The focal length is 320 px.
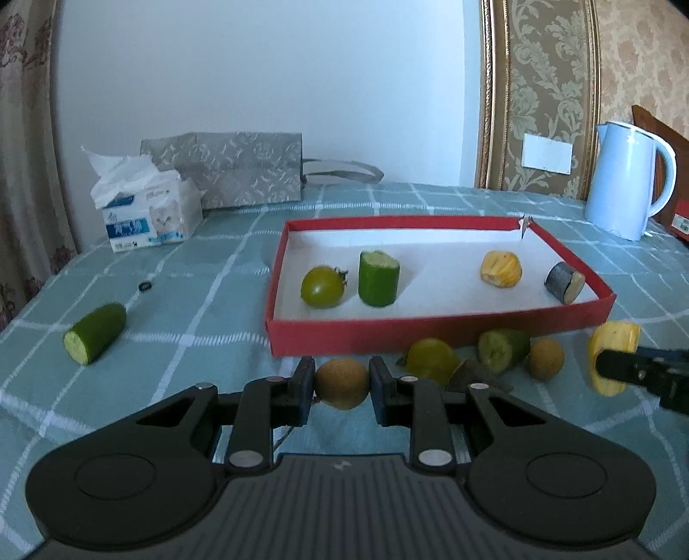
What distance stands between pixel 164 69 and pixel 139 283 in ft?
2.278

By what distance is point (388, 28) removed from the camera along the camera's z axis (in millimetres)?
601

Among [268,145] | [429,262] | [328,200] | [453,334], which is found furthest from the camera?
[328,200]

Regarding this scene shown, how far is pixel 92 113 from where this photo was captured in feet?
2.084

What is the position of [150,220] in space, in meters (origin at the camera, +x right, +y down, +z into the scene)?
(-0.260, -0.091, 0.375)

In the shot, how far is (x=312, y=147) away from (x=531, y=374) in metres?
0.729

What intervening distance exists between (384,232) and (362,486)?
341mm

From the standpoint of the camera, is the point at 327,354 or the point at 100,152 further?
the point at 100,152

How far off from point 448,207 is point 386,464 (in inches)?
20.21

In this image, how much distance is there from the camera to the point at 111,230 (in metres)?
0.372

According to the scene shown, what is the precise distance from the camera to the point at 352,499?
49 mm

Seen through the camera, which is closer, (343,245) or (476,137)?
(343,245)

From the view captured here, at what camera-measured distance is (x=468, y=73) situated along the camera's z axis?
0.640m

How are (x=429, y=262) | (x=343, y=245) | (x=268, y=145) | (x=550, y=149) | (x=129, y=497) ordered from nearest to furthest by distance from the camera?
(x=129, y=497) < (x=429, y=262) < (x=343, y=245) < (x=268, y=145) < (x=550, y=149)

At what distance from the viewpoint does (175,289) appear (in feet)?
0.989

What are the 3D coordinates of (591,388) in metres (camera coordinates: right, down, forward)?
(0.187, 0.076, 0.181)

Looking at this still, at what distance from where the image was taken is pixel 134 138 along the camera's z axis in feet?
2.289

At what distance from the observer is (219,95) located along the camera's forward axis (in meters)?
0.671

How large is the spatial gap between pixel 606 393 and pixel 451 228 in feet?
0.887

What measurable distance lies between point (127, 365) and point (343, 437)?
0.176m

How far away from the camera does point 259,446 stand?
0.214ft

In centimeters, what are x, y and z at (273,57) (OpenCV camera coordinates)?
(-17.0, -56.4, 63.3)

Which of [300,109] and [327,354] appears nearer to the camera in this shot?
[327,354]
